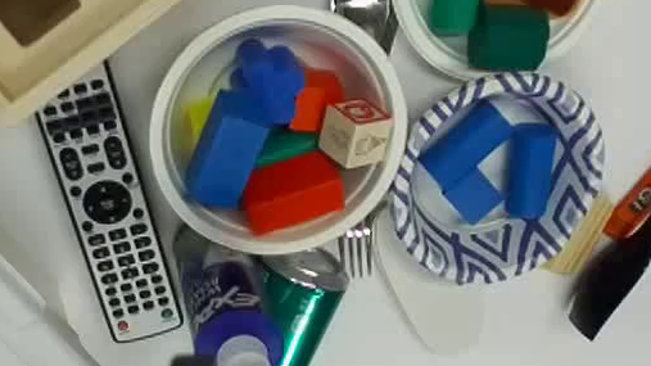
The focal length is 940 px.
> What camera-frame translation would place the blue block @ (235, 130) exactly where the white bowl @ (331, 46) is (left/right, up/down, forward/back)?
5.6 centimetres to the right, 5.6 centimetres up and 3.4 centimetres forward
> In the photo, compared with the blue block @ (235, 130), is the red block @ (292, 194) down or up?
down
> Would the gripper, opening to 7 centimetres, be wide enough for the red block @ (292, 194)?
yes
